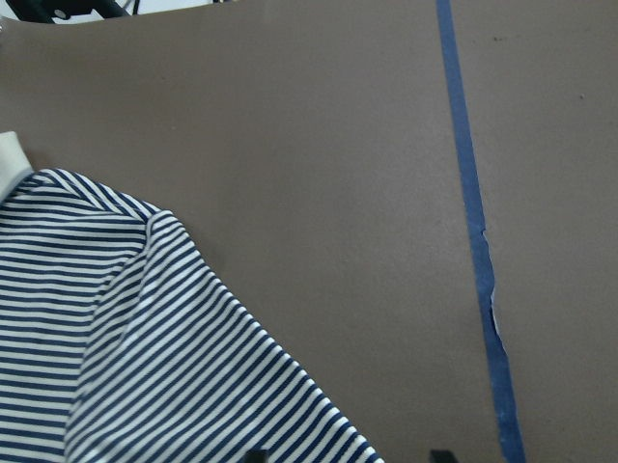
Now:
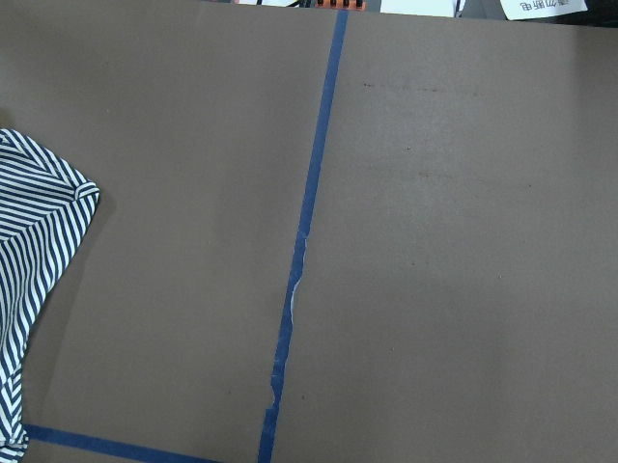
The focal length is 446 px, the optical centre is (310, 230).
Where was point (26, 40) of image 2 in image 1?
[60, 73]
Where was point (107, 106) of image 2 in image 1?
[172, 123]
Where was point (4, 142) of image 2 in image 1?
[47, 183]
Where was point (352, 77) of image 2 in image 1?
[475, 34]
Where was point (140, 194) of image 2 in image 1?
[235, 216]
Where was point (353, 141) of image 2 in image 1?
[504, 102]
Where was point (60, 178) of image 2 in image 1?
[125, 214]
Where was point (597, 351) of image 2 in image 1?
out of view
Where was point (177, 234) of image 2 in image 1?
[298, 258]
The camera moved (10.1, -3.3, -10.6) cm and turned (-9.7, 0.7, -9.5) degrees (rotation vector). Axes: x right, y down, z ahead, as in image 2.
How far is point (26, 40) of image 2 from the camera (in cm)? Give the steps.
Same point in image 1: (60, 73)
Lens distortion: small
Corrected for the turn = (60, 73) rotated by (9.7, -0.7, 9.5) degrees = (69, -64)
Disparity in y = -64 - 40 = -104 px
Pixels from centre = -64 - 230 = -294 px
Depth = (focal length * move down - pixels from centre * move ahead) / disparity = (446 * (-3.3) - (-294) * (-10.6)) / (-104) = (-1471.8 - 3116.4) / (-104) = -4588.2 / (-104) = 44.1 cm
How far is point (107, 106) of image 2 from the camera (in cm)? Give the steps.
Same point in image 1: (172, 123)
Lens distortion: small
Corrected for the turn = (172, 123) rotated by (9.7, -0.7, 9.5) degrees = (185, 15)
Disparity in y = 15 - 106 = -91 px
Pixels from centre = 15 - 230 = -215 px
Depth = (focal length * move down - pixels from centre * move ahead) / disparity = (446 * (-3.3) - (-215) * (-10.6)) / (-91) = (-1471.8 - 2279) / (-91) = -3750.8 / (-91) = 41.2 cm
